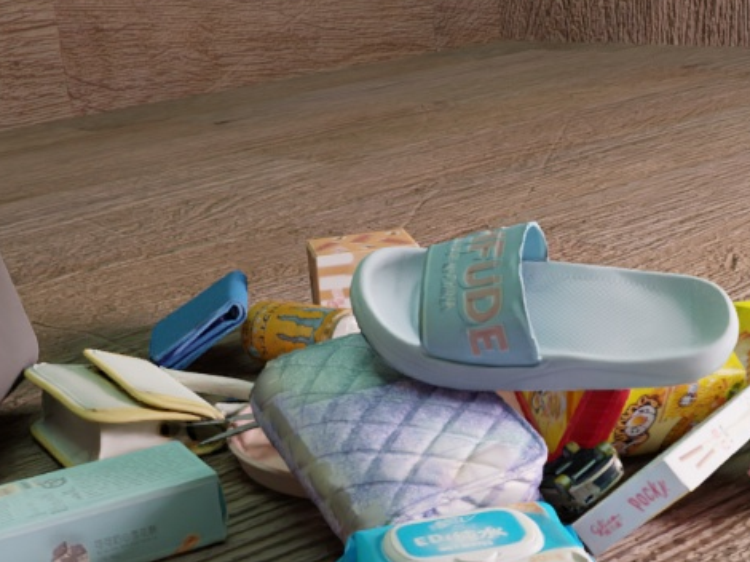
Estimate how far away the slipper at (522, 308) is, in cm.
91.2
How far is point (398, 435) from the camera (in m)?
0.89
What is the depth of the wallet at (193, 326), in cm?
130.2
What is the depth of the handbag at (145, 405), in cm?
115.7
